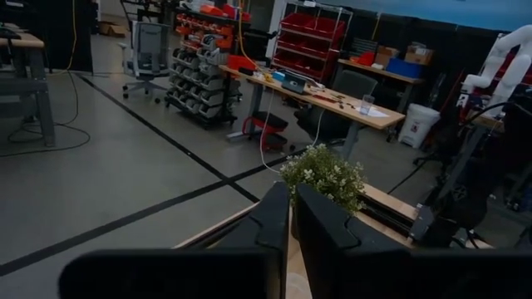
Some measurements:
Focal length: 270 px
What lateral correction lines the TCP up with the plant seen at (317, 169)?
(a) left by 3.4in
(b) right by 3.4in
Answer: b
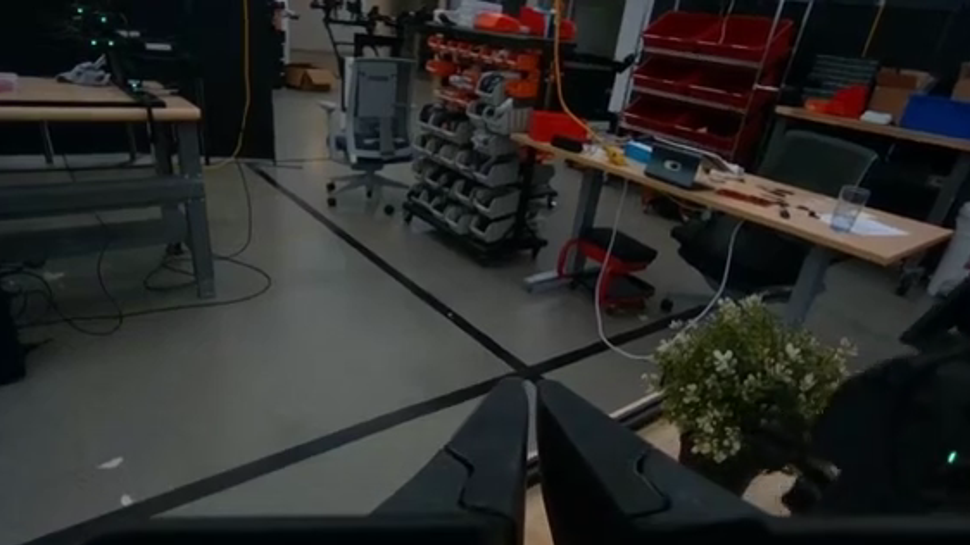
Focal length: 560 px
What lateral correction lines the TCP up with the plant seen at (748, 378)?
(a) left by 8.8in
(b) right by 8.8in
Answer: b
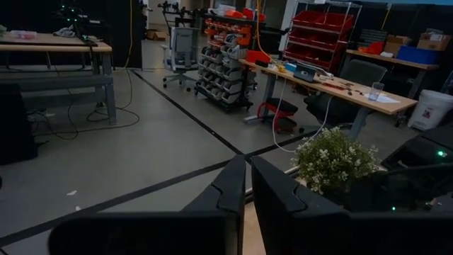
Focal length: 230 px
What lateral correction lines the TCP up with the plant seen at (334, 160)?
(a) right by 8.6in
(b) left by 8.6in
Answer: a
